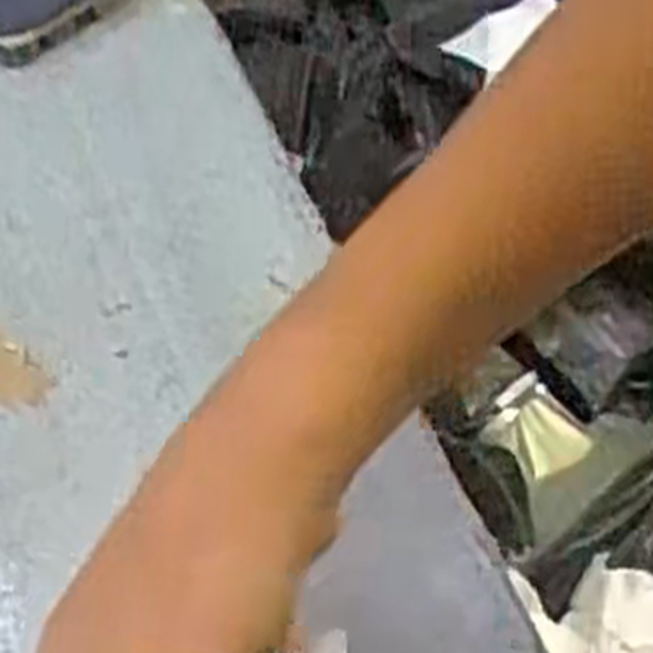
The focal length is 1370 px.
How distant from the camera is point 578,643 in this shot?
1.000 metres

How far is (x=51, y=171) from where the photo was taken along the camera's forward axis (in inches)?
22.00

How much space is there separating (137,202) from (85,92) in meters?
0.079

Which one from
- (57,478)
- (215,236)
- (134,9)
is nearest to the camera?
(57,478)

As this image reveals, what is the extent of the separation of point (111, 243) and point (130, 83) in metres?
0.102

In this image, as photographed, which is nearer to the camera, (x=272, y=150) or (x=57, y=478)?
(x=57, y=478)

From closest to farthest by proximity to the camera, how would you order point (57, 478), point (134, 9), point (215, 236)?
point (57, 478), point (215, 236), point (134, 9)

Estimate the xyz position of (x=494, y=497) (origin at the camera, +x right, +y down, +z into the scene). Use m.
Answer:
(0.127, 0.129, 1.028)

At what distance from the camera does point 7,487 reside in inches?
17.60

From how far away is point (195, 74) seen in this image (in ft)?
1.985

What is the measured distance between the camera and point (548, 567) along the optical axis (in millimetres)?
1017

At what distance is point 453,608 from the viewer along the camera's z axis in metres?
0.393

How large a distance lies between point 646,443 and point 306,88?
0.417 m

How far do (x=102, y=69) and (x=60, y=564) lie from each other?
0.269 meters

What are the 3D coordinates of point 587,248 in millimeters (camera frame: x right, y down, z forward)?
(62, -18, 322)

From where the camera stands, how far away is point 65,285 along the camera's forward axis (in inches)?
20.49

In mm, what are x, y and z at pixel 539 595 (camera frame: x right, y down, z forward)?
(161, 203, 1018)

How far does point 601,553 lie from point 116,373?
2.086ft

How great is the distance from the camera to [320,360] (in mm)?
298

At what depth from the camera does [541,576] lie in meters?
1.016

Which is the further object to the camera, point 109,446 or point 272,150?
point 272,150

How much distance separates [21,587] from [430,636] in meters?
0.124

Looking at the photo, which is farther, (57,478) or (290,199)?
(290,199)
